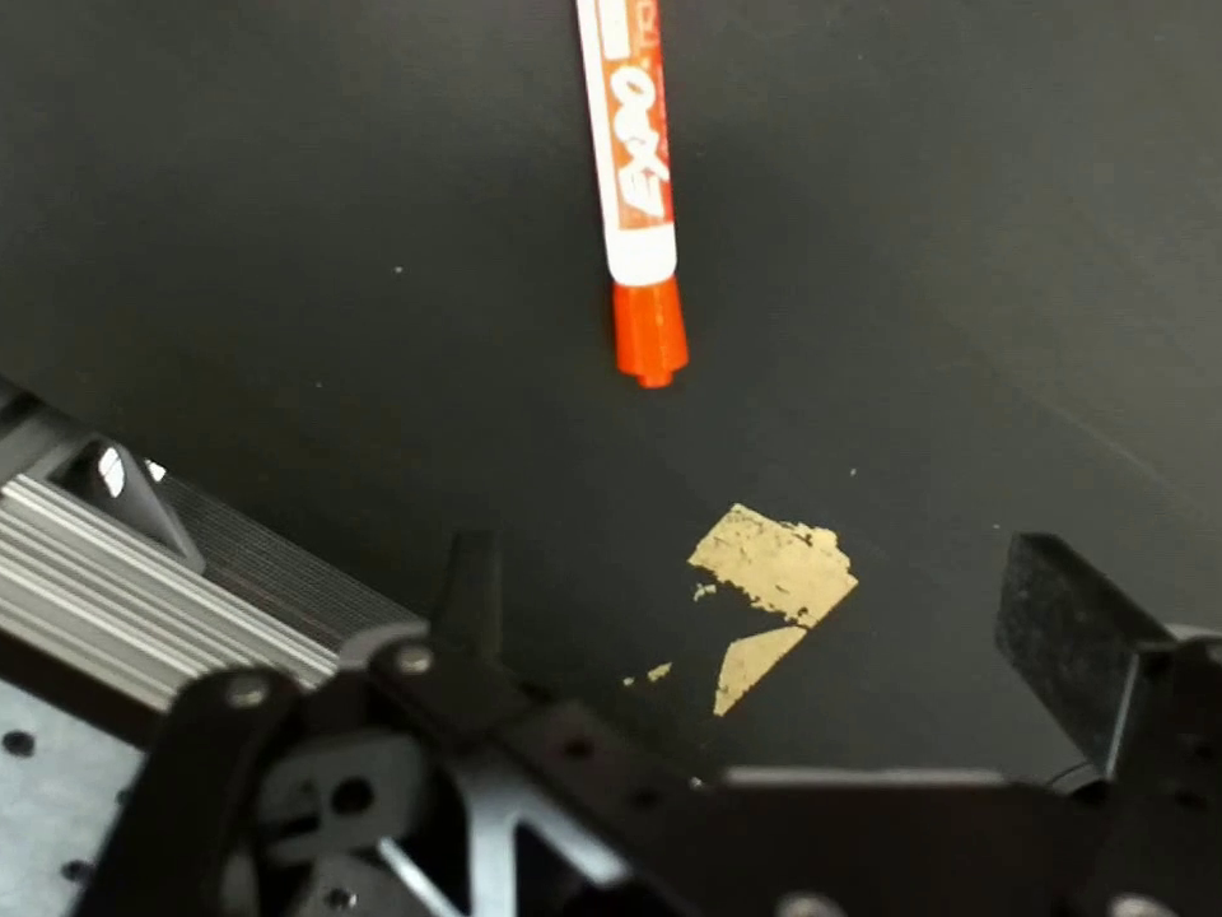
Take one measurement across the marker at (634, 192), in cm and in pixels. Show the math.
Actual size ≈ 1.7 cm
Edge pixels: (600, 195), (671, 189)
Size in the image = sqrt((671 - 600)^2 + (195 - 189)^2) = 71 px
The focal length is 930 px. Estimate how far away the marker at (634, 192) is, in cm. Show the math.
Depth = focal length * actual size / size in the image = 930 * 1.7 / 71 = 22.3 cm
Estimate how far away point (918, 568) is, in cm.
29.6
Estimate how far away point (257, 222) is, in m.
0.236
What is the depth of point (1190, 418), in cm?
28.0
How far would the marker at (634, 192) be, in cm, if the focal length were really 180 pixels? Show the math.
Depth = focal length * actual size / size in the image = 180 * 1.7 / 71 = 4.3 cm
